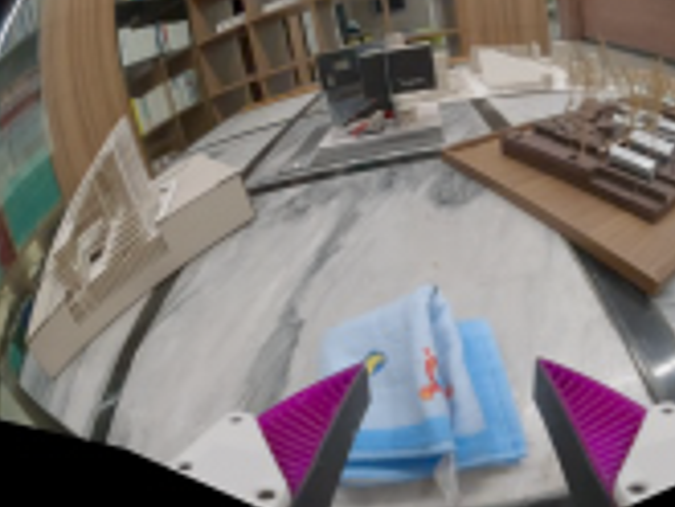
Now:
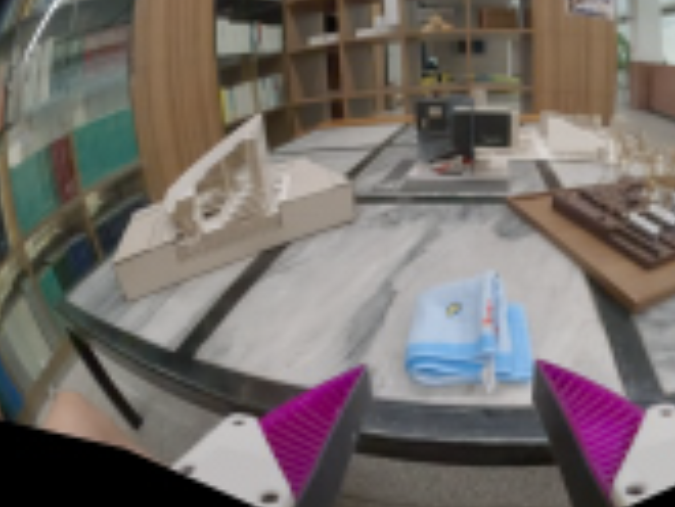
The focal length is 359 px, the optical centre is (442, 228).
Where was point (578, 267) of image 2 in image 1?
[557, 234]
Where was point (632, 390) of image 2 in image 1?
out of view
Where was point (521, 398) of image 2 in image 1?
[513, 491]
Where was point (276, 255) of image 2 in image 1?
[169, 288]
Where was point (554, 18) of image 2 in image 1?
out of view
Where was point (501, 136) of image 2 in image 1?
[423, 77]
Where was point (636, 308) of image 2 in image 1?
[654, 287]
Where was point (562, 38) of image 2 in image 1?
out of view
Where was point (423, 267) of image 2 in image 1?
[337, 274]
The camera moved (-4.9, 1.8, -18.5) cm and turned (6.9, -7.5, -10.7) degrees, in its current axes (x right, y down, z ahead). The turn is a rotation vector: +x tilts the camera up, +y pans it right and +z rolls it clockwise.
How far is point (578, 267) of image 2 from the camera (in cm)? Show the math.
In image 1: (557, 234)
Lens distortion: too large to triangulate
Estimated depth ≈ 56.0 cm
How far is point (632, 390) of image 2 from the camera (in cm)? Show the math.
In image 1: out of view, so can't triangulate
Estimated depth ≈ 32.4 cm
